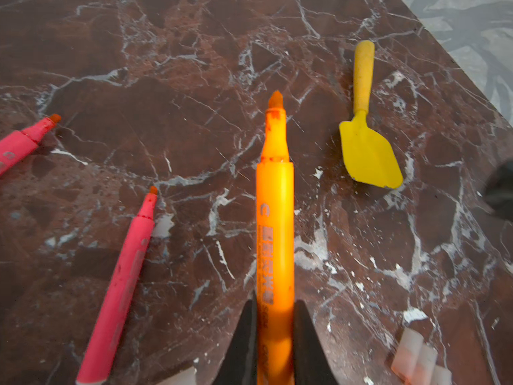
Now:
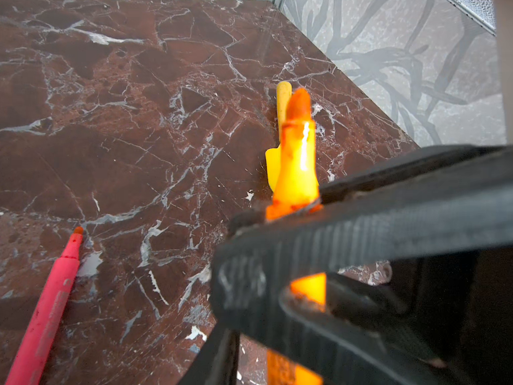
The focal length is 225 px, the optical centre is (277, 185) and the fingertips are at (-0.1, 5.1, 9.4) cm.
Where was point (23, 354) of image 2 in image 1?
[108, 305]
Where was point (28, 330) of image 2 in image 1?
[111, 283]
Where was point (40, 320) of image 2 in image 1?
[122, 275]
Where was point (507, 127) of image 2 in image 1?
out of view
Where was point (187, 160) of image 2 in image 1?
[255, 127]
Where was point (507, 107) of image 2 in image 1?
out of view
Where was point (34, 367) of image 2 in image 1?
[118, 320]
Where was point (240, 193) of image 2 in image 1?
[308, 168]
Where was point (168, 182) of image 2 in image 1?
[236, 149]
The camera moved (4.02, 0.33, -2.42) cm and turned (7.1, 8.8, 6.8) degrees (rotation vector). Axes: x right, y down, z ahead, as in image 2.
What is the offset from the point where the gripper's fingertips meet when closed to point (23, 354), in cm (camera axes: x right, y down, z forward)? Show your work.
In image 1: (108, 305)
Lens distortion: small
Without the rotation = (108, 305) rotated by (-7.1, -8.8, -6.8) degrees = (48, 393)
Parallax in y = 393 - 354 = 39 px
Pixels from centre = 393 - 185 = 208 px
Depth = (focal length · move down - pixels from centre · move ahead) / parallax = (225 · 0.33 - 208 · (-2.42)) / 39 = (74.25 - (-503.36)) / 39 = 577.61 / 39 = 14.8 cm
Right of the camera ≈ -16.8 cm
Down from the camera ≈ 10.4 cm
From the fingertips = (right, down, depth) - fingertips = (-16.8, 10.4, 14.8) - (-0.1, 5.1, 9.4) = (-16.7, 5.3, 5.4) cm
Between the fingers? no
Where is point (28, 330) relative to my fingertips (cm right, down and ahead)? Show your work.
In image 1: (111, 283)
Lens distortion: small
Without the rotation = (111, 283) rotated by (-7.1, -8.8, -6.8) degrees = (52, 362)
Parallax in y = 362 - 330 = 32 px
Pixels from centre = 362 - 185 = 177 px
Depth = (focal length · move down - pixels from centre · move ahead) / parallax = (225 · 0.33 - 177 · (-2.42)) / 32 = (74.25 - (-428.34)) / 32 = 502.59 / 32 = 15.7 cm
Right of the camera ≈ -17.4 cm
Down from the camera ≈ 9.5 cm
From the fingertips = (right, down, depth) - fingertips = (-17.4, 9.5, 15.7) - (-0.1, 5.1, 9.4) = (-17.3, 4.4, 6.3) cm
Between the fingers? no
